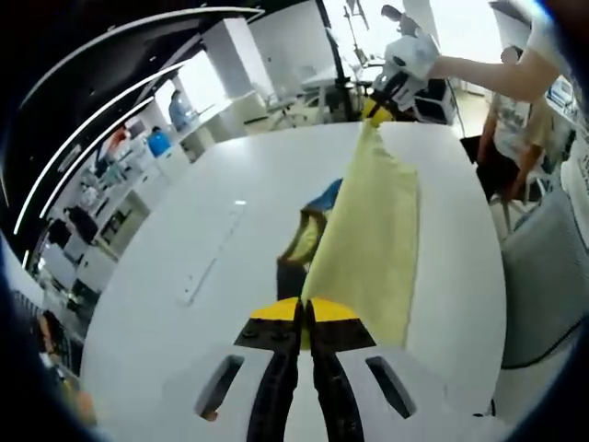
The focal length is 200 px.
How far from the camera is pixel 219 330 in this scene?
27.9 cm

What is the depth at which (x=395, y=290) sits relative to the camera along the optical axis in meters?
0.233

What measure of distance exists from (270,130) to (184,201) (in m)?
2.541

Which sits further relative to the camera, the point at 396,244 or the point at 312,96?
the point at 312,96

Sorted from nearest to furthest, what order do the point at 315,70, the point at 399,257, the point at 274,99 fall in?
the point at 399,257 < the point at 315,70 < the point at 274,99

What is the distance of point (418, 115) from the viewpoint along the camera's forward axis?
1.265 meters

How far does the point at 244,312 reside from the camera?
0.963ft

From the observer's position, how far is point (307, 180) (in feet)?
1.590

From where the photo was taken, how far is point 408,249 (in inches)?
10.67

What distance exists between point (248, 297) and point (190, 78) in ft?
19.008

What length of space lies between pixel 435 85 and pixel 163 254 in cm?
201.9

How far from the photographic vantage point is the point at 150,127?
3.941 metres

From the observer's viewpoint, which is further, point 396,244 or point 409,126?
point 409,126

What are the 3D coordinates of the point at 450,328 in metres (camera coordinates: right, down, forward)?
(0.204, 0.154, 0.176)

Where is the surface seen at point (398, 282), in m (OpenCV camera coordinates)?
(0.136, 0.092, 0.240)

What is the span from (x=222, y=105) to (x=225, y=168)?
9.235ft

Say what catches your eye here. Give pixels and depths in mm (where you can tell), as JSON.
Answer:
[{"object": "grey chair", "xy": [543, 276]}, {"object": "pale yellow garment", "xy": [368, 230]}, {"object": "narrow white strip", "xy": [211, 256], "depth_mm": 405}, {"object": "white table", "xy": [230, 184], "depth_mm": 593}]

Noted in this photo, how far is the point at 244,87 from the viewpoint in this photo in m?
3.116
